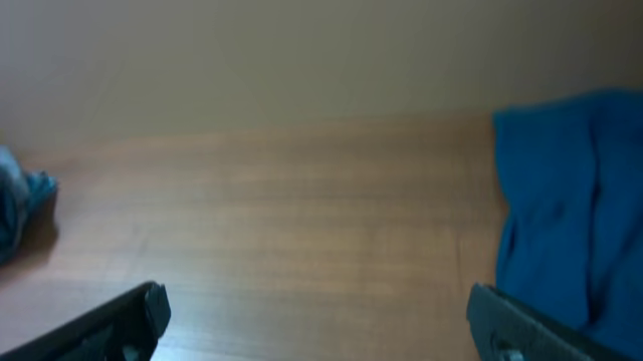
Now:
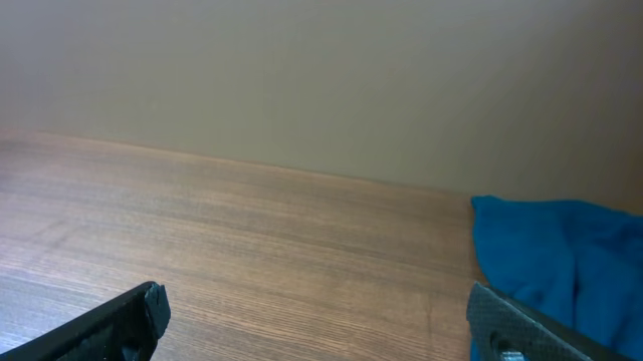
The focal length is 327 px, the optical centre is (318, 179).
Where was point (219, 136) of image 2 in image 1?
[237, 110]
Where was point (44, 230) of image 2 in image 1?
[127, 237]
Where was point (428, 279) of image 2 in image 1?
[454, 211]
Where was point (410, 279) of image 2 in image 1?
[438, 214]
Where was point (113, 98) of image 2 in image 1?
[131, 99]
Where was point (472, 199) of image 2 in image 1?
[493, 116]
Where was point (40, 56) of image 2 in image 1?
[56, 77]
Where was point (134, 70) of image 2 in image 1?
[140, 68]
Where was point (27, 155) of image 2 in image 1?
[84, 170]
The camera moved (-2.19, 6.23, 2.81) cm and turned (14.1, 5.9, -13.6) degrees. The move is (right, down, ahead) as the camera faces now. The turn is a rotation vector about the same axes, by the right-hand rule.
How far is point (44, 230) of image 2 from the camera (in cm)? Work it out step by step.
In image 1: (127, 237)
Lens distortion: small
Without the rotation = (127, 237) rotated by (-14.1, -5.9, 13.6) degrees = (45, 273)
Shift in y = 273 - 230 = 43 px
Pixels from centre = 273 - 179 = 94 px
Depth = (focal length * move down - pixels from centre * move ahead) / shift = (327 * 6.23 - 94 * 2.81) / 43 = (2037.21 - 264.14) / 43 = 1773.07 / 43 = 41.2 cm
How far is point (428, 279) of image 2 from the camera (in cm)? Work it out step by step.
In image 1: (454, 211)
Lens distortion: small
Without the rotation = (454, 211) rotated by (-14.1, -5.9, 13.6) degrees = (403, 322)
Shift in y = 322 - 279 = 43 px
Pixels from centre = 322 - 179 = 143 px
Depth = (focal length * move down - pixels from centre * move ahead) / shift = (327 * 6.23 - 143 * 2.81) / 43 = (2037.21 - 401.83) / 43 = 1635.38 / 43 = 38.0 cm
